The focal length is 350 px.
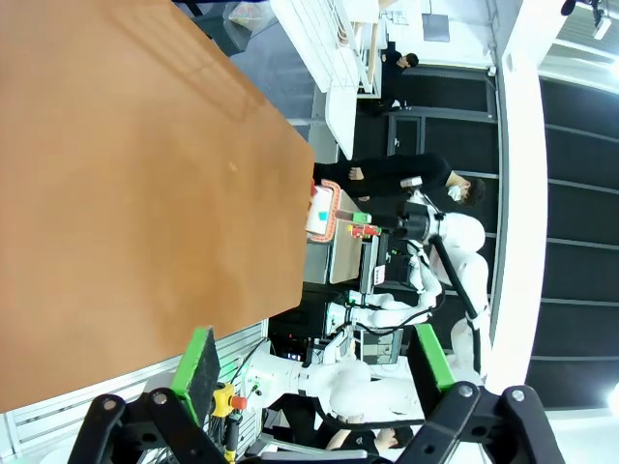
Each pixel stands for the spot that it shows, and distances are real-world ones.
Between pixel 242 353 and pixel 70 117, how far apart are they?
32.01 inches

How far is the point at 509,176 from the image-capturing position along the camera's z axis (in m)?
3.225

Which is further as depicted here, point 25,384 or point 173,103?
point 173,103

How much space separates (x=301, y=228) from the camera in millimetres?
1228

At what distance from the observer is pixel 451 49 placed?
11.726 ft

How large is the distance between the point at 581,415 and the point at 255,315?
427.3 centimetres

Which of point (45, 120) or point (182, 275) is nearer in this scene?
point (45, 120)

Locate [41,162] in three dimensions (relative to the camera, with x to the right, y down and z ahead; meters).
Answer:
(-0.287, -0.080, 0.292)

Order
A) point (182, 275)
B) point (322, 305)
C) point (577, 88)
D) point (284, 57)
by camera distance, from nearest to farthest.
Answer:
point (182, 275), point (322, 305), point (284, 57), point (577, 88)

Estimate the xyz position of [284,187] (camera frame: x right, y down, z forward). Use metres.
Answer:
(-0.073, -0.150, 1.038)

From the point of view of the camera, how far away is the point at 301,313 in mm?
2076

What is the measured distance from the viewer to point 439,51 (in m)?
3.628

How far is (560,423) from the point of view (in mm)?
2801

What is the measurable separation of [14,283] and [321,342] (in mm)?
1978

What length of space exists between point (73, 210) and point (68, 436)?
364mm

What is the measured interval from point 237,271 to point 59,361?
488mm

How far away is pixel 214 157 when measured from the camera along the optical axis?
2.120 feet

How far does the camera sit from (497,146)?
3469 millimetres

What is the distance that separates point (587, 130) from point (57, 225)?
4.606 meters

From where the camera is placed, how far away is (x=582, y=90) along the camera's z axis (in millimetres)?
3041

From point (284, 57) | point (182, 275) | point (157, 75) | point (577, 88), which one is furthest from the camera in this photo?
point (577, 88)

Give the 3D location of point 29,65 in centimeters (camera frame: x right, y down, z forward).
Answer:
(-29.2, -18.0, 24.8)

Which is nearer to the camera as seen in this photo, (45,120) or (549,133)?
(45,120)
